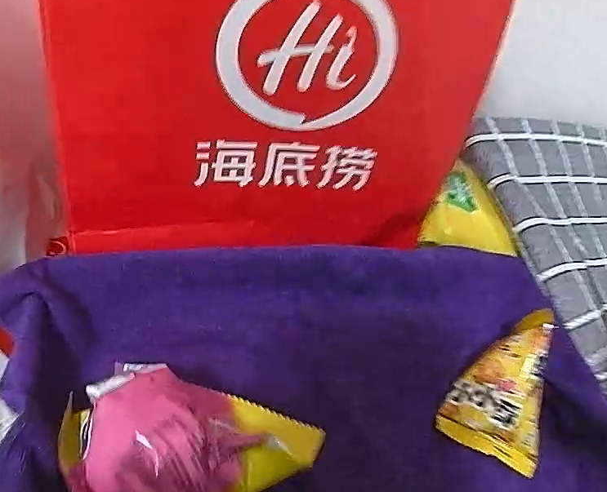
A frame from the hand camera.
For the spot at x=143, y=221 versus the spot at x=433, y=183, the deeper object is the spot at x=433, y=183.
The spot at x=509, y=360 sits 260 millimeters from the camera.
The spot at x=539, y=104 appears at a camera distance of 444 millimeters.
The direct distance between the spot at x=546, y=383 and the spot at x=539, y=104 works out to 275 millimeters.
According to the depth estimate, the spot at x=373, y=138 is 264 millimeters from the camera.
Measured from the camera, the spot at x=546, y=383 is 306 millimeters away.
